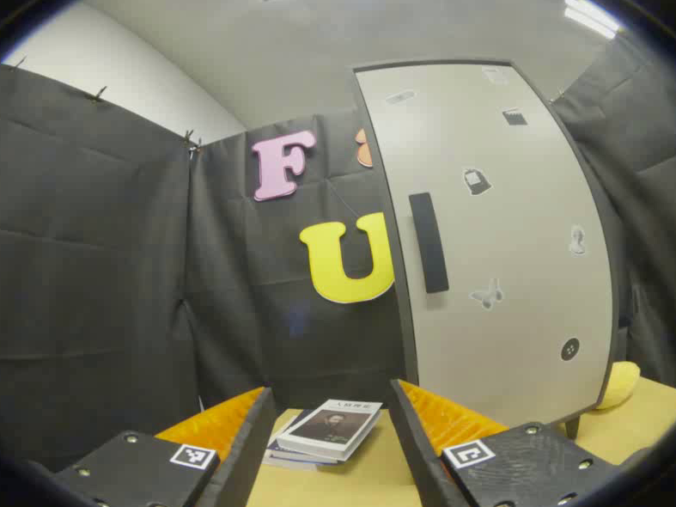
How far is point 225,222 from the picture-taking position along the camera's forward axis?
1.122 m

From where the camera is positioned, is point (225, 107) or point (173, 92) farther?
point (225, 107)

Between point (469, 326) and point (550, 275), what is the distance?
0.157 metres

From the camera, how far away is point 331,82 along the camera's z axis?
2.247m

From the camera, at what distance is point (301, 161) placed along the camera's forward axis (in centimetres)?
113.1

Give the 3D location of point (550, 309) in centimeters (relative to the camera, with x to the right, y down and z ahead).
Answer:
(32.2, 9.6, 31.5)

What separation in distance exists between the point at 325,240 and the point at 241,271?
37.2 centimetres

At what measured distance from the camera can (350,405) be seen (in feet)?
2.279

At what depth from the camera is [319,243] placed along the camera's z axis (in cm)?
102.0

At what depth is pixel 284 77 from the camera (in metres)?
2.102

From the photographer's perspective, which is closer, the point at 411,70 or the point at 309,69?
the point at 411,70

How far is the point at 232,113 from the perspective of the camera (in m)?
2.493

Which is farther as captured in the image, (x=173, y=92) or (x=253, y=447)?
(x=173, y=92)

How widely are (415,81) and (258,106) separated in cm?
267.1

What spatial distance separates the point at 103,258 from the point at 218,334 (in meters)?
0.571

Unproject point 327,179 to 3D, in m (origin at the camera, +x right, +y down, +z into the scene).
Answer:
(-0.041, -0.348, 1.093)

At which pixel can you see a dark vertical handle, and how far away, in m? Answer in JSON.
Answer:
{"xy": [429, 242], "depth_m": 0.365}

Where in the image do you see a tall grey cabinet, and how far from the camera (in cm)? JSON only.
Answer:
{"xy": [511, 242], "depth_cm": 34.7}

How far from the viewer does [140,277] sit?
82.6cm
